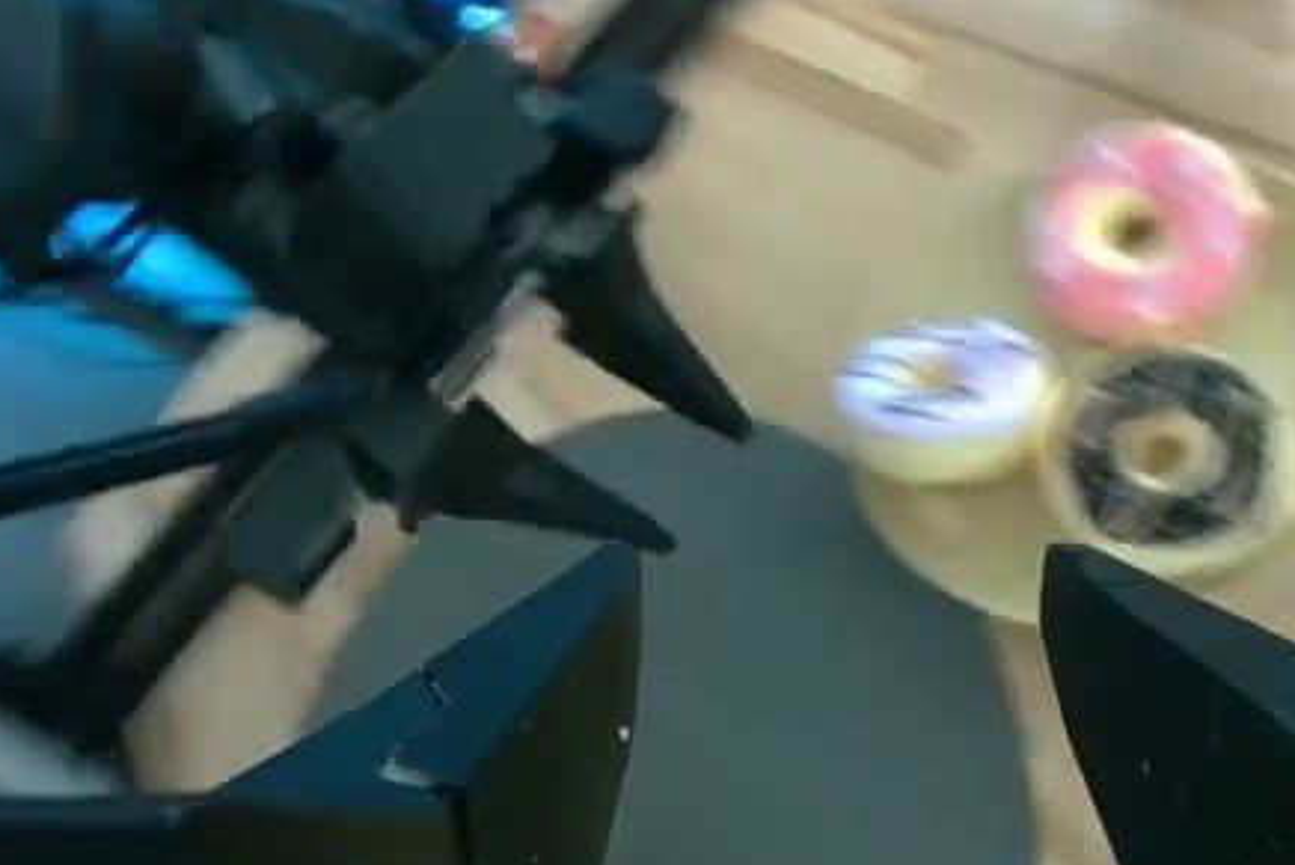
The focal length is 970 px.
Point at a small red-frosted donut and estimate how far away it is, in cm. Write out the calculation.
Position in the image: (1153, 215)
Opposite edges: (1044, 202), (1252, 272)
Size in the image = √((1252 - 1044)² + (272 - 202)²) = 219 px
Actual size ≈ 7.9 cm
Distance = focal length × actual size / size in the image = 970 × 7.9 / 219 = 35.0 cm
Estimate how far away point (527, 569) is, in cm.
46.4
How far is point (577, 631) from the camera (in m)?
0.080
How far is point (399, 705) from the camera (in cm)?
6.7
